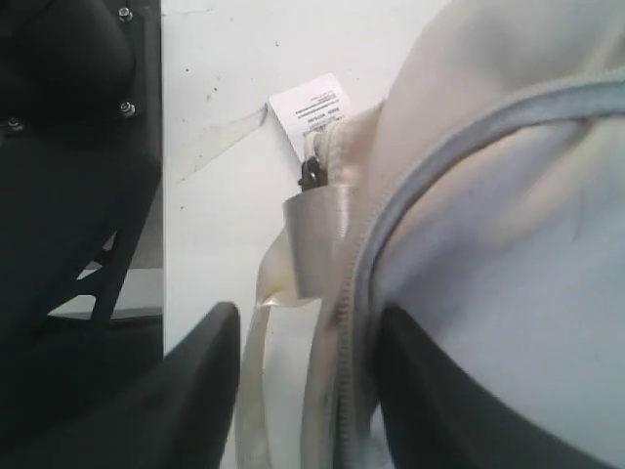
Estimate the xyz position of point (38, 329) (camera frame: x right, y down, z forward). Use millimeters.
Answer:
(-224, 95, 400)

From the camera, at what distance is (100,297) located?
417mm

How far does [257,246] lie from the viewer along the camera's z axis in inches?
11.47

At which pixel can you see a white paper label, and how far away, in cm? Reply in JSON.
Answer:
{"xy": [311, 109], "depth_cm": 31.2}

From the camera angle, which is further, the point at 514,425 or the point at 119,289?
the point at 119,289

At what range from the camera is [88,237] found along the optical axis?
325mm

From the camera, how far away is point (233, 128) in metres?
0.316

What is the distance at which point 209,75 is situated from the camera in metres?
0.329

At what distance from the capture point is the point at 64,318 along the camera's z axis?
43.4 centimetres

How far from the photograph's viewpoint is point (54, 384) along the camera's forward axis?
41.3 cm

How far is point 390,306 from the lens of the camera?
119 mm

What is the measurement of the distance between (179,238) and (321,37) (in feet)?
0.542

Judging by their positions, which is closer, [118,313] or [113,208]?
[113,208]

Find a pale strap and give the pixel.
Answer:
(317, 244)

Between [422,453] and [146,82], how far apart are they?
11.53 inches

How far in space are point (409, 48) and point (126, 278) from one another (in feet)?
0.940

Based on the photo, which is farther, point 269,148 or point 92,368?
point 92,368

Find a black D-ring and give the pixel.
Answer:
(311, 174)

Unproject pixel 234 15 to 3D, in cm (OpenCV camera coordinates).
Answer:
(-5.4, -14.0, 34.1)
